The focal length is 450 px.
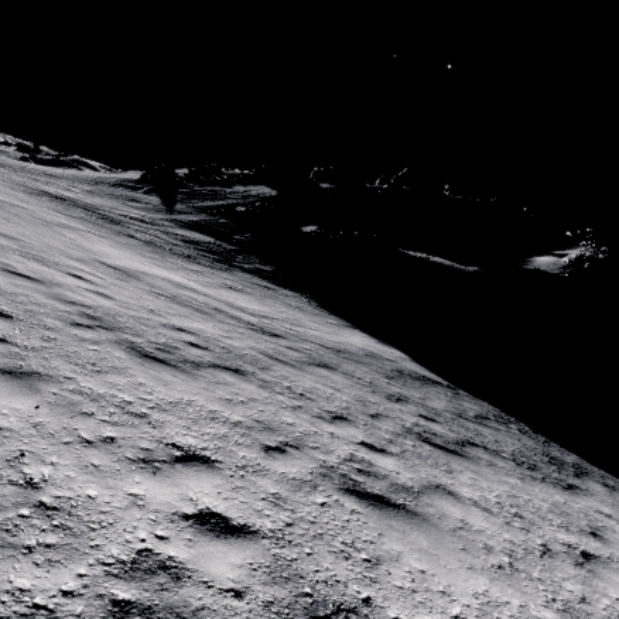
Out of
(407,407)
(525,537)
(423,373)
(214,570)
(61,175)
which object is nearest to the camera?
(214,570)

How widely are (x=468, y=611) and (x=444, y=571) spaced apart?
51 centimetres

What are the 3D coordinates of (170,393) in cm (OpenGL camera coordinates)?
(-195, -119, -605)

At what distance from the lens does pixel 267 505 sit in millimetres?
4233

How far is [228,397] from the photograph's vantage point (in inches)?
270

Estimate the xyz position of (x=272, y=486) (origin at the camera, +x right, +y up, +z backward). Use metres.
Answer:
(-0.41, -1.92, -4.63)

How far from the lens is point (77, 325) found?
727 cm

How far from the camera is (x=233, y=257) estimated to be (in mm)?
25892

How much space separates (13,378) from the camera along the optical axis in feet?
15.1

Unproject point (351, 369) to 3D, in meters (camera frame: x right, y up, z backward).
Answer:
(1.17, -1.82, -13.20)

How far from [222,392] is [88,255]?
9.95m

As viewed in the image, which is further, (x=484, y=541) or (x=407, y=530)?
(x=484, y=541)

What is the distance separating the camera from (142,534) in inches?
121

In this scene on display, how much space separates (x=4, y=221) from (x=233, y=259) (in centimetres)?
1271

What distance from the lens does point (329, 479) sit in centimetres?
542

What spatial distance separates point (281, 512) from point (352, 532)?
782mm

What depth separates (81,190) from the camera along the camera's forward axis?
114 ft

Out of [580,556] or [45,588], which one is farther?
[580,556]

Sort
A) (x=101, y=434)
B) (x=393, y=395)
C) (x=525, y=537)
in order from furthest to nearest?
(x=393, y=395) → (x=525, y=537) → (x=101, y=434)

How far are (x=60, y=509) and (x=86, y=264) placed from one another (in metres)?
11.2

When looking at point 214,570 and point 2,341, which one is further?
point 2,341

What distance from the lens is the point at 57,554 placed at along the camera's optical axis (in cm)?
257

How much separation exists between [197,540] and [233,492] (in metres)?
0.94
